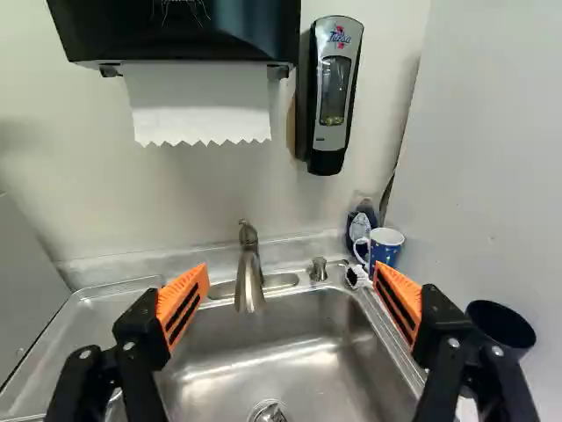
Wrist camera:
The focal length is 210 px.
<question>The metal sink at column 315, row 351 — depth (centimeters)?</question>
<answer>Approximately 63.4 cm.</answer>
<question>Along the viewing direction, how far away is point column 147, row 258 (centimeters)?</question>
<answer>Approximately 59.1 cm.</answer>
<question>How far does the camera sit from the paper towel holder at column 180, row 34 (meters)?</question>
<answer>Approximately 0.249 m.</answer>
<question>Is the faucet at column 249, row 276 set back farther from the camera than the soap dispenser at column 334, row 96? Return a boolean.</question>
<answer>False</answer>
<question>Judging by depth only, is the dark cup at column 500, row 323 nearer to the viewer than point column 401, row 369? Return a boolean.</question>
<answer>True</answer>
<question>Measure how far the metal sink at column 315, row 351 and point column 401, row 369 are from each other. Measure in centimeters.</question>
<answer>Approximately 28.2 cm.</answer>
